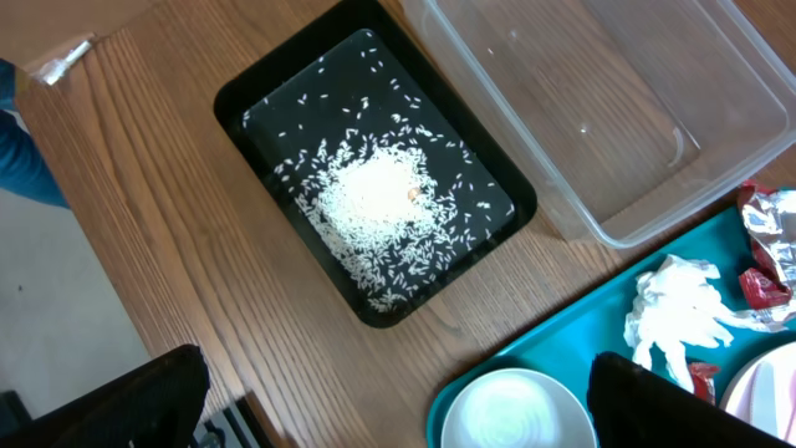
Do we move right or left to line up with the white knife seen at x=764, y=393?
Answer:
Right, judging by the image.
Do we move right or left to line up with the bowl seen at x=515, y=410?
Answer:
Right, judging by the image.
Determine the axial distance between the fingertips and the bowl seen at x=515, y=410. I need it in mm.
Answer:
Estimated 179 mm.
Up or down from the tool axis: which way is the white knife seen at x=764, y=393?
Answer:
Shift down.
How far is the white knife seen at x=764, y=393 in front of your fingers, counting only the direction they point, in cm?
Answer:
Estimated 17.3 cm.
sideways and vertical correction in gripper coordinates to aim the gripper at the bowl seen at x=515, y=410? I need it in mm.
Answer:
Shift 104 mm right and 234 mm down.
